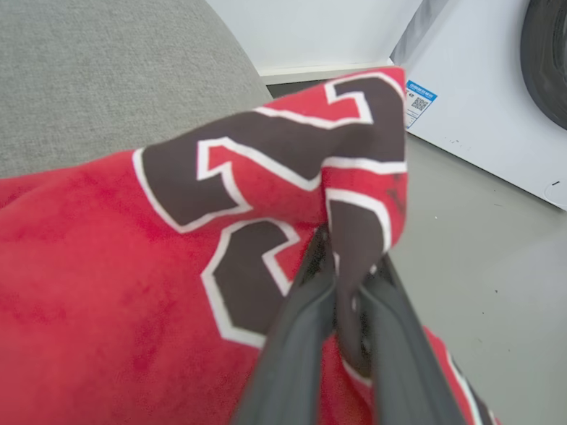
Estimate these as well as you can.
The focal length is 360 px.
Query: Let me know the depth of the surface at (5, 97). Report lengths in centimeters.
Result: 18.4 centimeters
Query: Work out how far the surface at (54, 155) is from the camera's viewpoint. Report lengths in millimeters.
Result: 176 millimeters
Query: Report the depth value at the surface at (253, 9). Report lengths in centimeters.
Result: 52.1 centimeters
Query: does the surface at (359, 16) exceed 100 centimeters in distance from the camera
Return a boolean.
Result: false
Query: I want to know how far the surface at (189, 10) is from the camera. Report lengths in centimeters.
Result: 27.6 centimeters
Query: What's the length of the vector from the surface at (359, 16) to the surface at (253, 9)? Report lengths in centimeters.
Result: 20.5 centimeters
